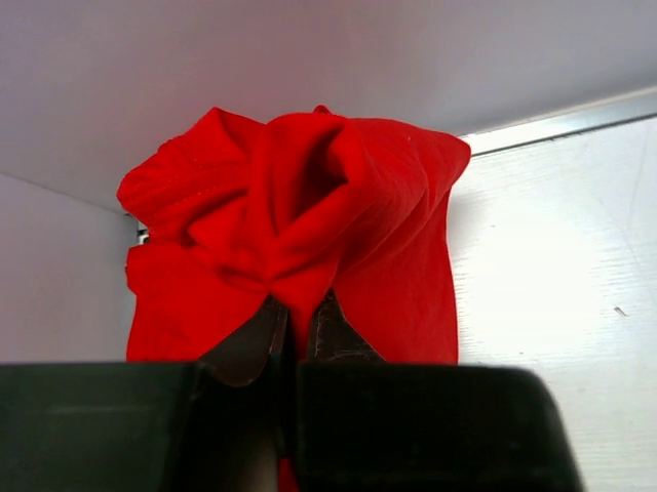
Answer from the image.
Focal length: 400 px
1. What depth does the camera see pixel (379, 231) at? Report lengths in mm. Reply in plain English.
The camera's distance to pixel (379, 231) comes out to 145 millimetres.
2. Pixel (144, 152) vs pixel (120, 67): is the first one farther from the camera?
yes
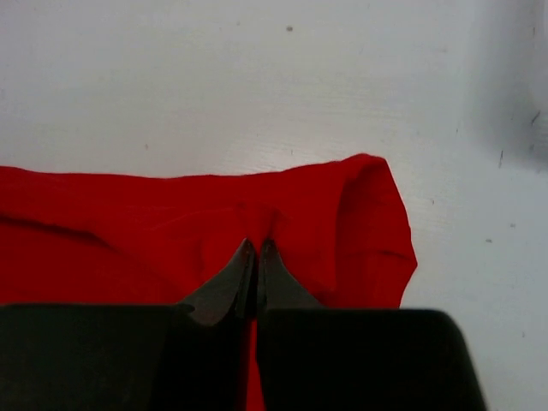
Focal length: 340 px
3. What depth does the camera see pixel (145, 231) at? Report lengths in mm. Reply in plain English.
The camera's distance to pixel (145, 231) comes out to 294 millimetres.
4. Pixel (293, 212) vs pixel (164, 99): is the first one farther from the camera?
no
